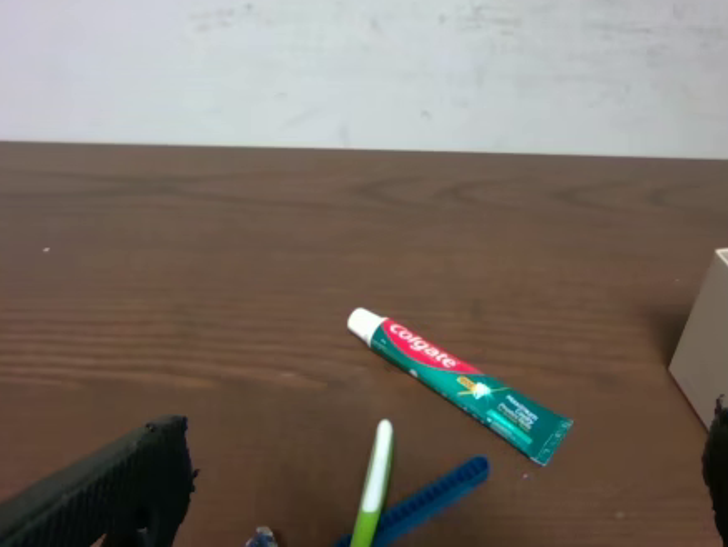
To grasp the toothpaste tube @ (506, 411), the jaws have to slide right.
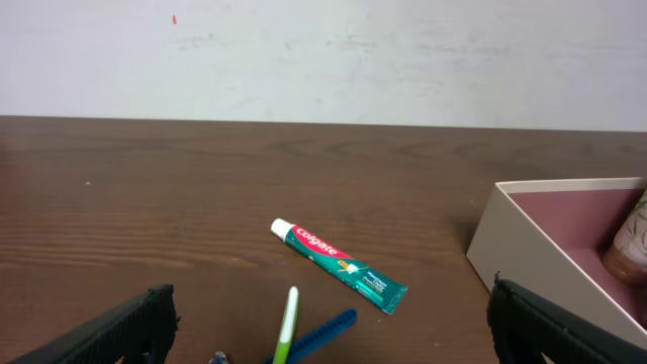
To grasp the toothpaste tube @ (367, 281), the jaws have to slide right.
